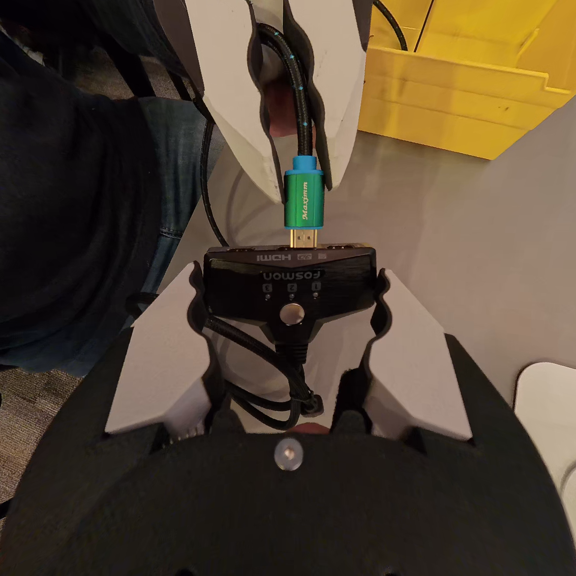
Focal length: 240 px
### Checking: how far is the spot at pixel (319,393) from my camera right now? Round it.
26 cm

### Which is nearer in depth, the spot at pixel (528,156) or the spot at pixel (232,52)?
the spot at pixel (232,52)

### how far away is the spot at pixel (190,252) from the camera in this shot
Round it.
31 cm

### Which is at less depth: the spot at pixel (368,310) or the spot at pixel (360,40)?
the spot at pixel (360,40)

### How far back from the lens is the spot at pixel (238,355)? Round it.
27 cm

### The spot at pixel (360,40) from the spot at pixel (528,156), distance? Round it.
33 cm

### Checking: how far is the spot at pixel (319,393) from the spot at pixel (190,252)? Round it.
23 cm

